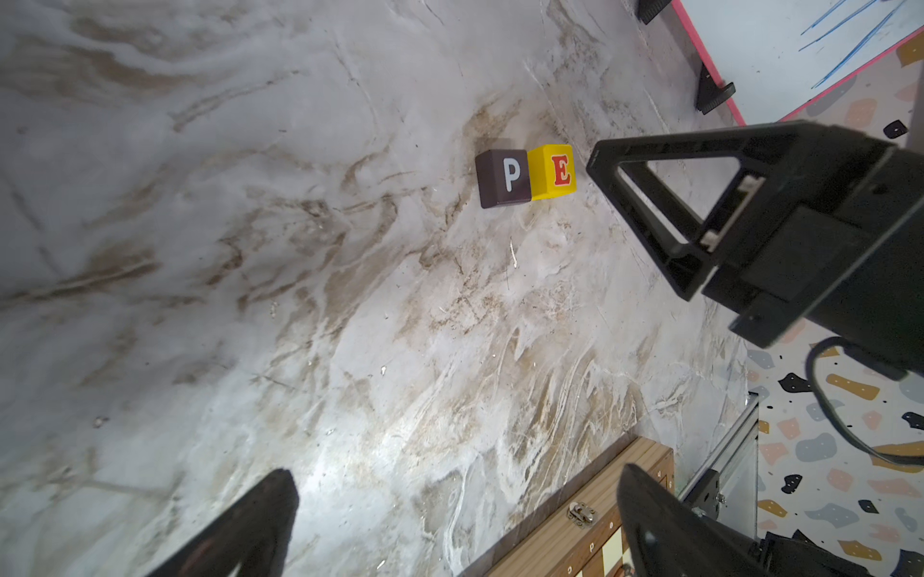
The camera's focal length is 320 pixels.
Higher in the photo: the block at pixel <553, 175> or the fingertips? the block at pixel <553, 175>
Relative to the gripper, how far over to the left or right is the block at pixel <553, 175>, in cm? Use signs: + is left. -6.2
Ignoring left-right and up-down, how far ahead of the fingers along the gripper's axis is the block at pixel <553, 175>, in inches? 6.1
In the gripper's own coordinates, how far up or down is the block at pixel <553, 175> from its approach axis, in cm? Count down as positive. -6.1
